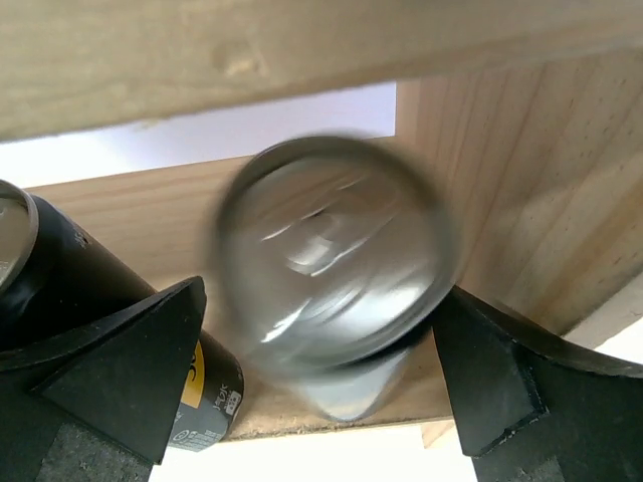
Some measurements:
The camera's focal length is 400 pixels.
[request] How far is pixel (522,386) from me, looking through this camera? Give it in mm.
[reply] 77 mm
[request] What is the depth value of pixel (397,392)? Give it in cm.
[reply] 20.1 cm
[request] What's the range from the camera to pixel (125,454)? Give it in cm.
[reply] 9.4 cm
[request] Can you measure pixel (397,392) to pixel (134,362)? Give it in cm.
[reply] 14.1 cm
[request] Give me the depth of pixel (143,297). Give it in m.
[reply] 0.127 m
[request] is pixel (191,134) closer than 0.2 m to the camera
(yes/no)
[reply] no
